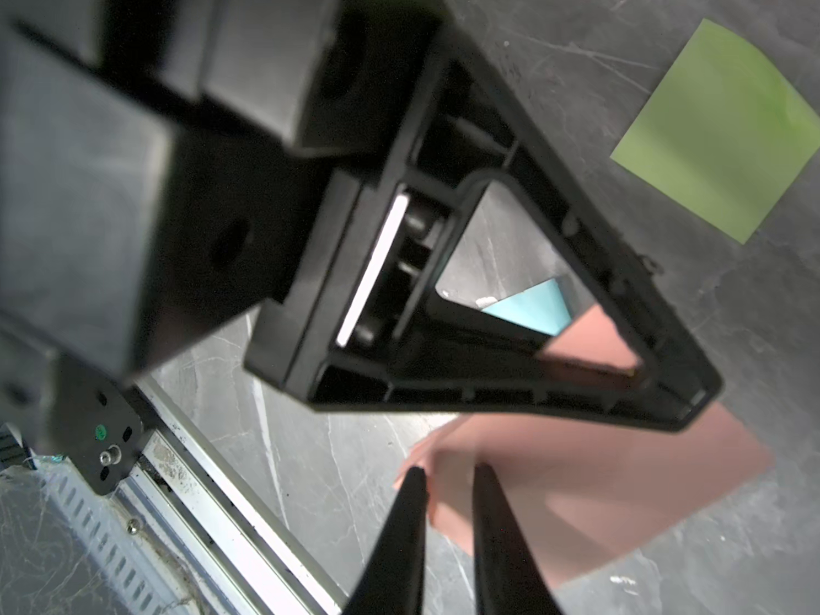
Tell me the horizontal and vertical moves to align the end effector with the curled pink page located at (x=600, y=485). Answer in m. Format: JSON Count left and down as positive. -> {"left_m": -0.037, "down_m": -0.008}
